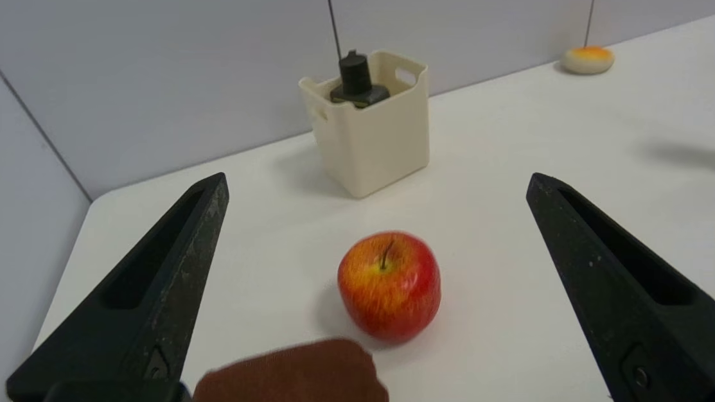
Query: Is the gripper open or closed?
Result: The gripper is open.
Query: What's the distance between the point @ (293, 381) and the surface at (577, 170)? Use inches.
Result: 14.6 in
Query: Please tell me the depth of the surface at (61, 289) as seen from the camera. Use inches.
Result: 17.5 in
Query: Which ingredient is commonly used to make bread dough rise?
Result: Yeast.
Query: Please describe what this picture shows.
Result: A gripper's two dark fingers frame a white table on which there are a piece of fruit, a brown item, a small bin holding a black-topped object, and a small rounded item near the wall.
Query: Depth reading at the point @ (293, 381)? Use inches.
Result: 9.7 in
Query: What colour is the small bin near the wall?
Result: The bin is cream.
